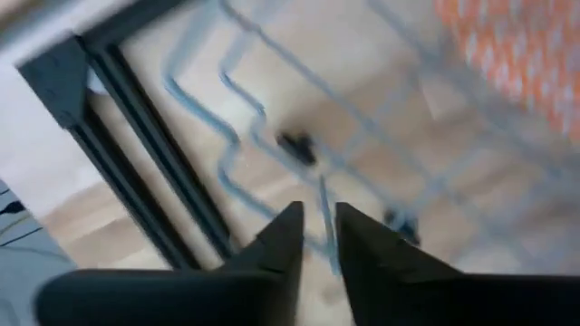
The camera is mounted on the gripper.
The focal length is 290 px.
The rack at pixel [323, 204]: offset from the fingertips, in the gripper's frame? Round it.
0.02 m to the right / 0.08 m down / 0.17 m forward.
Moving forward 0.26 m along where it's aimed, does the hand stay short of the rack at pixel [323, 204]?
No.
